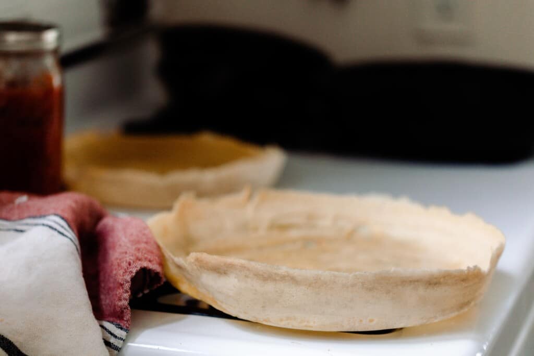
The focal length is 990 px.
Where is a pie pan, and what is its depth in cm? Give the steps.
Position in the image: (327, 259)
Edges: (161, 248), (492, 269)
Size in pixels = sqrt((492 - 161)^2 + (269 - 248)^2) = 332 px
Real size ≈ 23.5 cm
Depth = focal length * real size / size in pixels = 990 * 23.5 / 332 = 70.1 cm
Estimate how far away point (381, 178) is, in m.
0.937
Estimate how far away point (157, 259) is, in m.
0.656
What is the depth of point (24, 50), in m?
0.764
